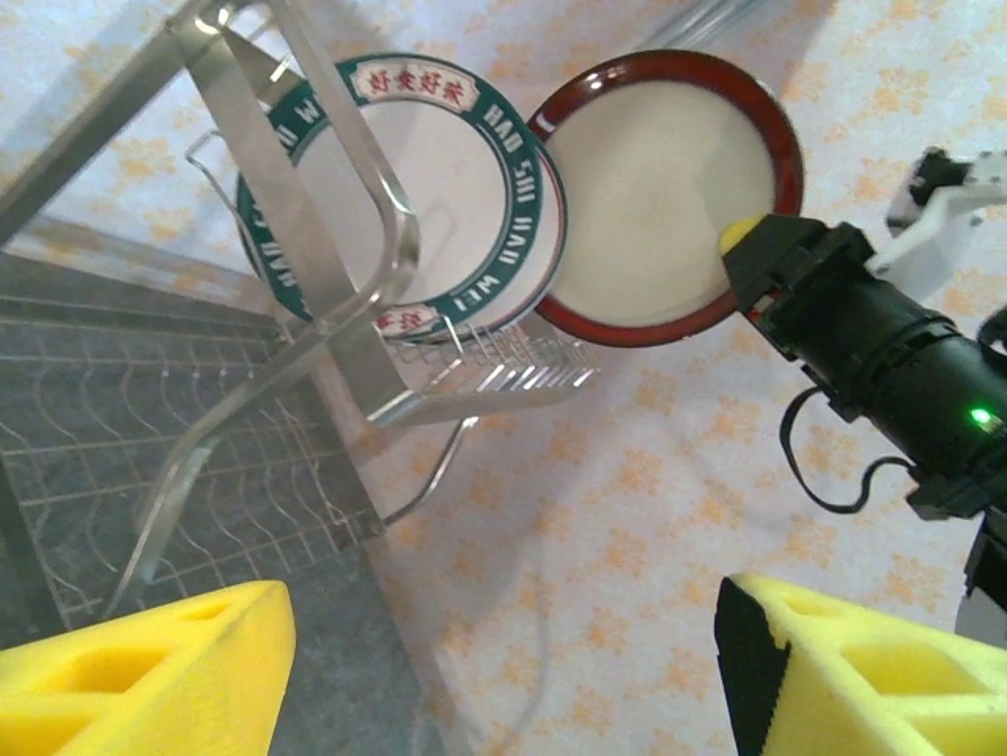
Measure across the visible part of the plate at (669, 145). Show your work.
True size ≈ 19.4 cm
Opposite edges: (661, 50), (676, 339)
Size in the image = sqrt((676 - 661)^2 + (339 - 50)^2) = 289 px
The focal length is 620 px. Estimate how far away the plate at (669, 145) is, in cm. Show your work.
Depth = focal length * true size / size in the image = 620 * 19.4 / 289 = 41.6 cm
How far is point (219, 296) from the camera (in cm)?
77.7
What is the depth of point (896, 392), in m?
0.278
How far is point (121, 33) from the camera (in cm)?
45.7
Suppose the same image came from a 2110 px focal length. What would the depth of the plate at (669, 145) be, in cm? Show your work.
Depth = focal length * true size / size in the image = 2110 * 19.4 / 289 = 141.6 cm
